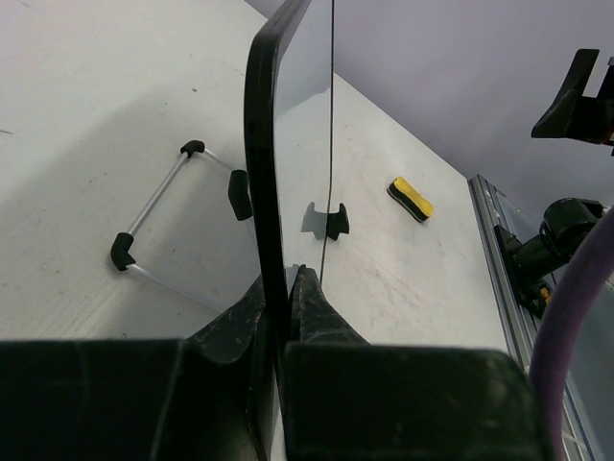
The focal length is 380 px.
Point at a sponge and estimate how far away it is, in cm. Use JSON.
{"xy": [399, 189], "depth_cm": 53.1}
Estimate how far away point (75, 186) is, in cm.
25.5
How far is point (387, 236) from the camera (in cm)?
46.2
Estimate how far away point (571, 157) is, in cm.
80.2
